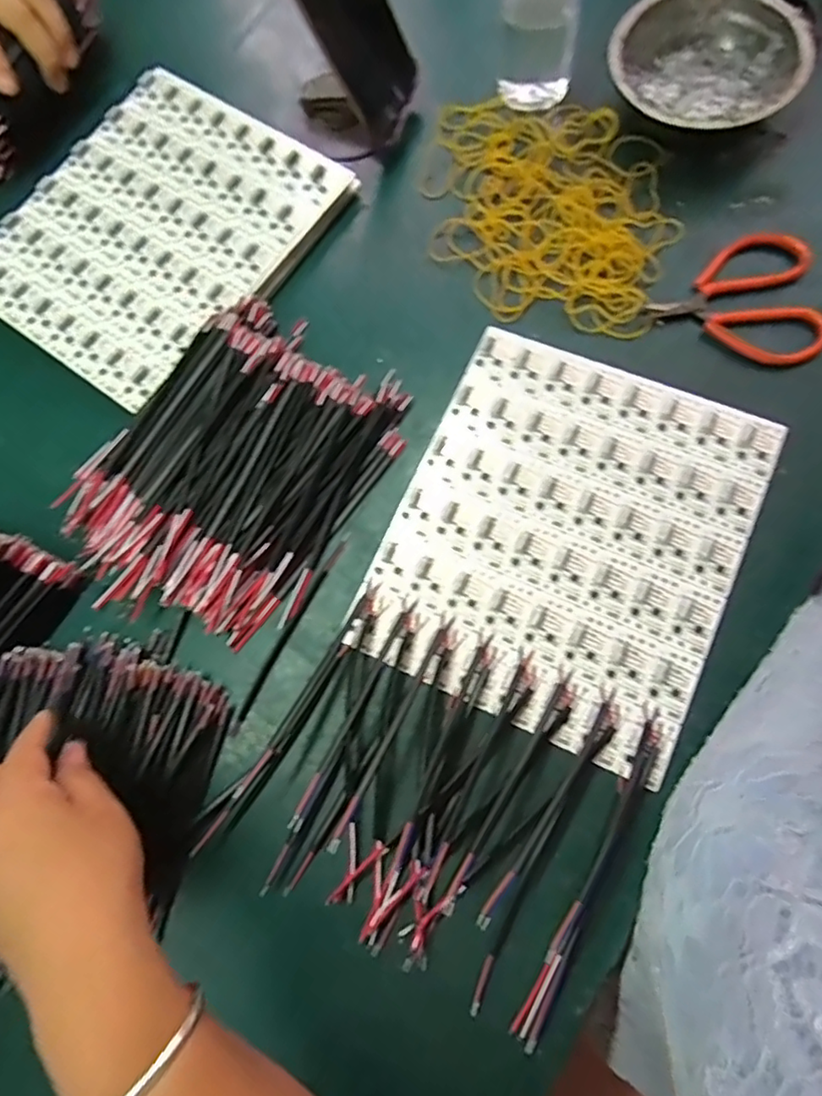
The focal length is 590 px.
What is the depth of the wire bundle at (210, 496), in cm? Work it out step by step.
Opposite edges: (302, 323), (106, 604)
True size ≈ 22.7 cm
Size in the image = √((302 − 106)² + (604 − 323)²) = 343 px
Depth = focal length × true size ÷ size in the image = 590 × 22.7 ÷ 343 = 39.0 cm
